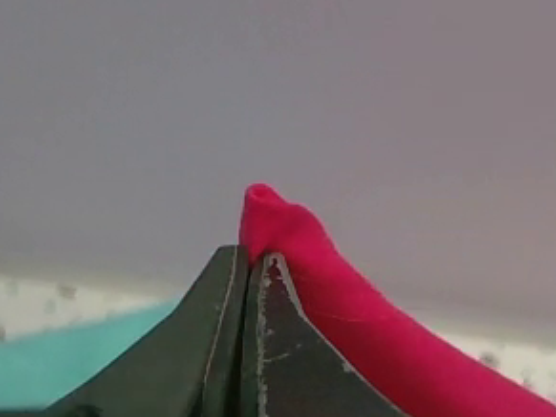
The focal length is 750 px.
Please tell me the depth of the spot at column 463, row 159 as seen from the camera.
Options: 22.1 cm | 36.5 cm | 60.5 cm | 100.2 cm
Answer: 60.5 cm
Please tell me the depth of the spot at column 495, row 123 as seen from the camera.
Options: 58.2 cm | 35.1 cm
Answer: 58.2 cm
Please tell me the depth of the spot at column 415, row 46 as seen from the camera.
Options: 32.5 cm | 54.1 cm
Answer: 54.1 cm
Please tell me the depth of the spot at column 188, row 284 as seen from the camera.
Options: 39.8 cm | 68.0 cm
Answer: 68.0 cm
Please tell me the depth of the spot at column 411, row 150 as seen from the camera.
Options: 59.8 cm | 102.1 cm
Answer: 59.8 cm
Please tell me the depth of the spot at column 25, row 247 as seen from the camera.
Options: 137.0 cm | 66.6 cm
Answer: 66.6 cm
